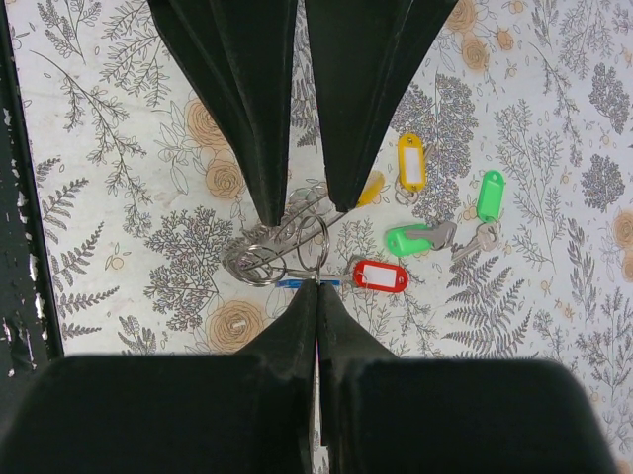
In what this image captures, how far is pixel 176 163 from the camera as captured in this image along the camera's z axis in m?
0.26

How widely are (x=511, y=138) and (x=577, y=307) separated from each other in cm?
18.0

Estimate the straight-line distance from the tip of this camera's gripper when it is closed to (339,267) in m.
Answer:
0.15

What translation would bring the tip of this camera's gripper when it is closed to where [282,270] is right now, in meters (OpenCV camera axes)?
(-0.027, 0.002, 0.134)

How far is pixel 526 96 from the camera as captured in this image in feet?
1.18

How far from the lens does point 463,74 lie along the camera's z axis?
0.34 m

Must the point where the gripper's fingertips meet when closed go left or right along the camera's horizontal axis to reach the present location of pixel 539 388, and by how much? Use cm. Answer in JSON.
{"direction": "right", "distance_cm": 1.9}

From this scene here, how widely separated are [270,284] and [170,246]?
0.07 meters

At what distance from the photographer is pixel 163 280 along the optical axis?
10.17 inches

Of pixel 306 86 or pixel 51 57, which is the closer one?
pixel 51 57

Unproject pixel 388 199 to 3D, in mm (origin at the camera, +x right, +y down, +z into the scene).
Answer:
(55, -33, 312)

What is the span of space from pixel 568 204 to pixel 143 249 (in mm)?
382

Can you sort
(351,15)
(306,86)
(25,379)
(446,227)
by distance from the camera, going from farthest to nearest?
1. (446,227)
2. (306,86)
3. (25,379)
4. (351,15)

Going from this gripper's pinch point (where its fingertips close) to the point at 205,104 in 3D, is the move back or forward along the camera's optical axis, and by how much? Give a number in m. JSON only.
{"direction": "back", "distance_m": 0.021}

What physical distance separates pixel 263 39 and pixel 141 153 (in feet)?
0.66

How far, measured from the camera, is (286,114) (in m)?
0.10

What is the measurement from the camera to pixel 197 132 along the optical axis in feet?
0.87

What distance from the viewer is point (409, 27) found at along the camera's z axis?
0.10 m

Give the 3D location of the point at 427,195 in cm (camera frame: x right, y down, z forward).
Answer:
(9.0, -3.9, 32.4)

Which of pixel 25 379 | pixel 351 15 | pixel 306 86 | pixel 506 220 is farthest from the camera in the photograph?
pixel 506 220

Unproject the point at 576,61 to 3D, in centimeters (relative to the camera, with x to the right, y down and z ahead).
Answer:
(25.4, -17.9, 38.0)

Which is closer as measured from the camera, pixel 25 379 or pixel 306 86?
pixel 25 379

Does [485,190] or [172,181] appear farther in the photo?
[485,190]

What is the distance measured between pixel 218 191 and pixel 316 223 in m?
0.08

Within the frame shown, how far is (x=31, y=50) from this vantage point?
23.4cm

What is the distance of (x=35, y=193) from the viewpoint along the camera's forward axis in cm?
23.5

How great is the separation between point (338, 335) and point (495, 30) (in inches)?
14.51
